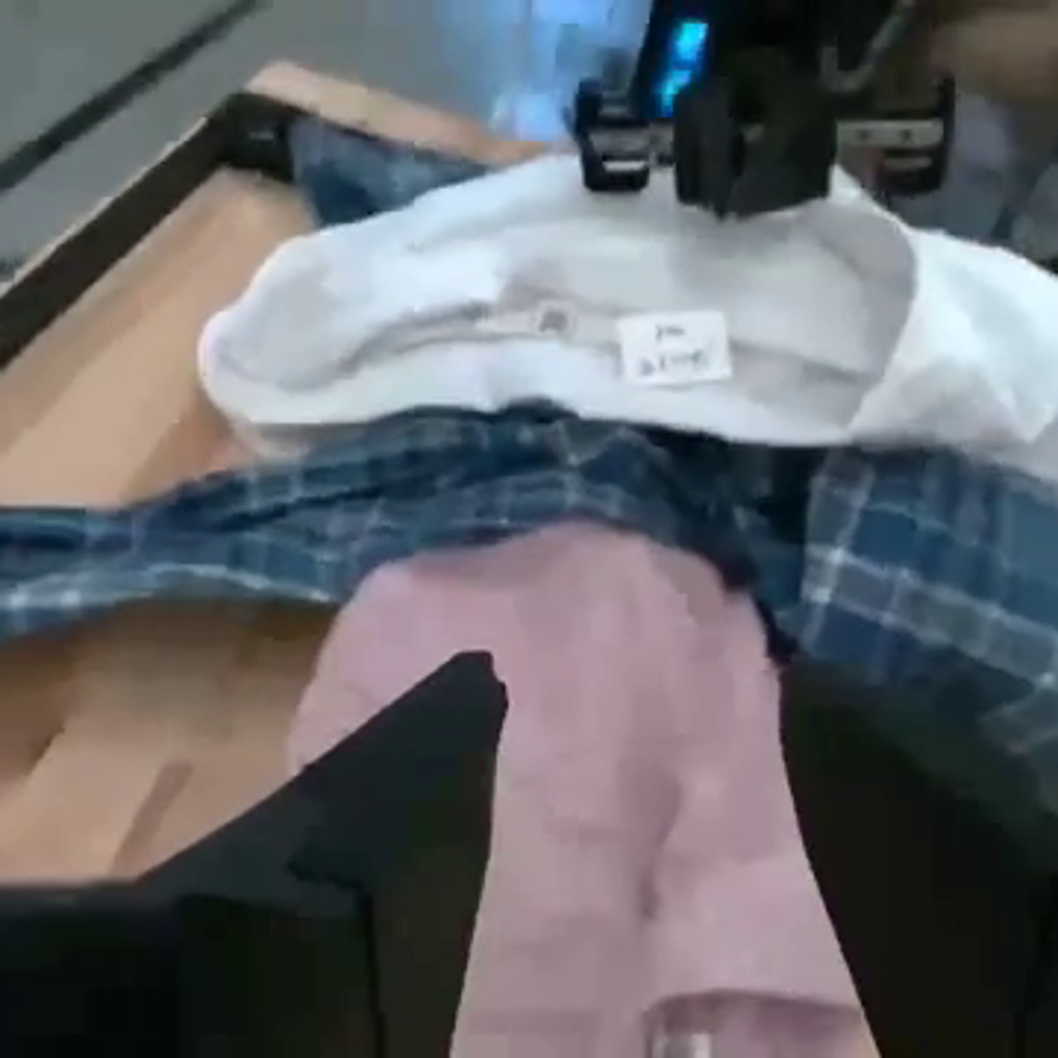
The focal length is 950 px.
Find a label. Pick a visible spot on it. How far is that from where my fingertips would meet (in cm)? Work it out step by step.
Where the fingertips would meet: pixel (650, 704), depth ~ 11.0 cm
Label: pixel (677, 354), depth ~ 43.0 cm
Forward = object depth - fingertip depth = 43.0 - 11.0 = 32.0 cm
Right of the fingertips ~ 4.2 cm
Down from the fingertips ~ -10.2 cm
Total distance = sqrt(forward**2 + right**2 + down**2) = sqrt(32.0**2 + 4.2**2 + (-10.2)**2) = 33.8 cm
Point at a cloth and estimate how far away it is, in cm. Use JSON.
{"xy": [650, 909], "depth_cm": 32.9}
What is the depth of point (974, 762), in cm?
7.7
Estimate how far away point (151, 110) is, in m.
2.373
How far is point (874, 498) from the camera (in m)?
0.405
